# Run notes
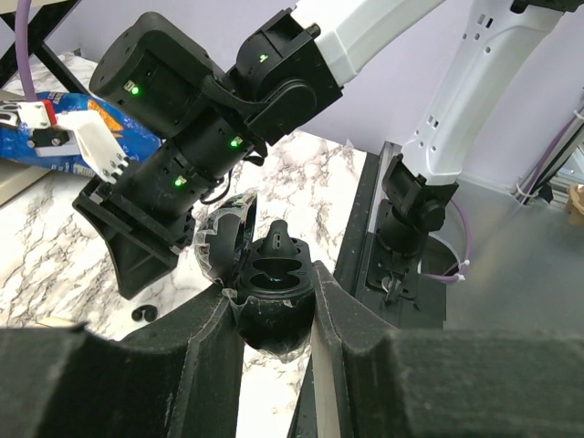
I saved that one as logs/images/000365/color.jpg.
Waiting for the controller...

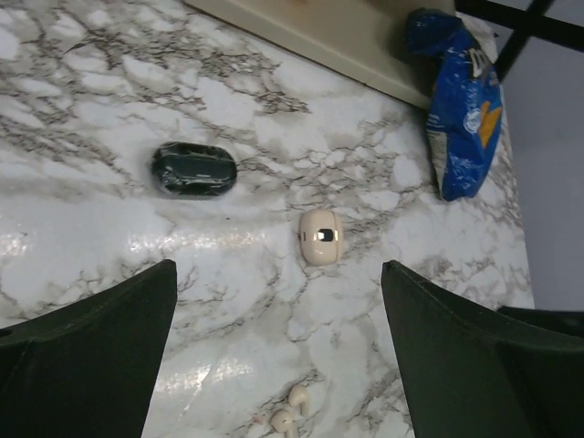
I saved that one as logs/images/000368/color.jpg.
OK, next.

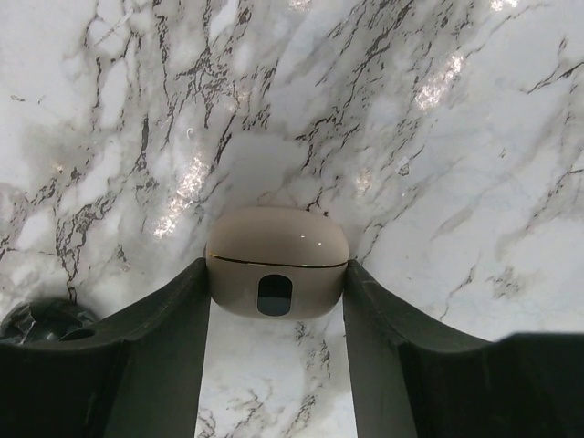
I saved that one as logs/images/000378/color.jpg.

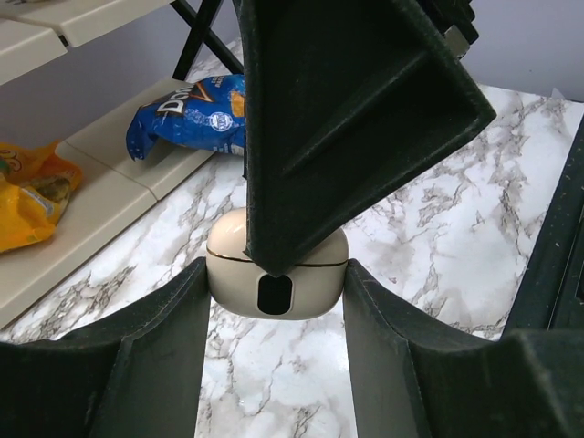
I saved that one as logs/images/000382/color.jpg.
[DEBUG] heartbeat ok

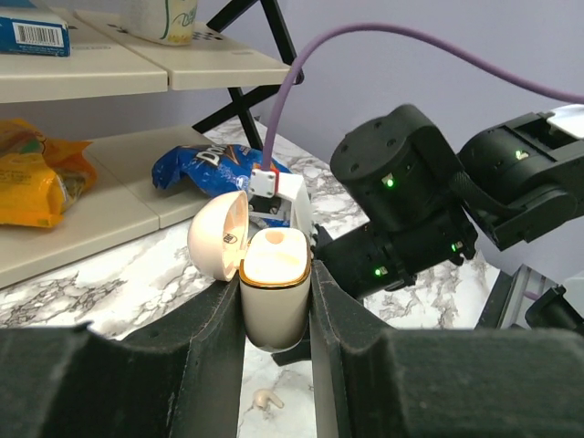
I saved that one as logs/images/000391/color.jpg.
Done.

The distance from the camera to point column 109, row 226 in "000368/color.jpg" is 242 millimetres.
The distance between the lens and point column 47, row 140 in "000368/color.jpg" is 226 millimetres.
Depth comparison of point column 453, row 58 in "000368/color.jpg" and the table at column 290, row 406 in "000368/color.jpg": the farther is point column 453, row 58 in "000368/color.jpg".
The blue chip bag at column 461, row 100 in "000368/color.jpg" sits 425 millimetres from the camera.
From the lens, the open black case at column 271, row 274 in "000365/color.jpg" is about 114 millimetres away.
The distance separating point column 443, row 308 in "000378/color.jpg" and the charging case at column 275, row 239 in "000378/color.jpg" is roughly 90 millimetres.
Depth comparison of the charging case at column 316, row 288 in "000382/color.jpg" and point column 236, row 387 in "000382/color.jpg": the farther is point column 236, row 387 in "000382/color.jpg".
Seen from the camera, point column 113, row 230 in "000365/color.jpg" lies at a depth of 305 millimetres.
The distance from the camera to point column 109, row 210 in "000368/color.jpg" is 244 millimetres.
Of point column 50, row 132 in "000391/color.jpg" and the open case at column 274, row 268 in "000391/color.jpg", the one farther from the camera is point column 50, row 132 in "000391/color.jpg".
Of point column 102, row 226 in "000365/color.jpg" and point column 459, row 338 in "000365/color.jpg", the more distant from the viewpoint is point column 102, row 226 in "000365/color.jpg".
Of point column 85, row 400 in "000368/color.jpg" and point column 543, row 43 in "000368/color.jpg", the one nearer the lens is point column 85, row 400 in "000368/color.jpg".
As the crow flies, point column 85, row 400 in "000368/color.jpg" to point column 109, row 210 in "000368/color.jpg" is 184 millimetres.
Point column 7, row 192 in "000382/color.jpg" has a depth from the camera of 387 millimetres.
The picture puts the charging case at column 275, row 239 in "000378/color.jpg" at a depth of 127 millimetres.
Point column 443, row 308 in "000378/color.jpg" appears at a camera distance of 163 millimetres.
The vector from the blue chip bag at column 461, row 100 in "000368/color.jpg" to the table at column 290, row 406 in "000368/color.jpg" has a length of 385 millimetres.
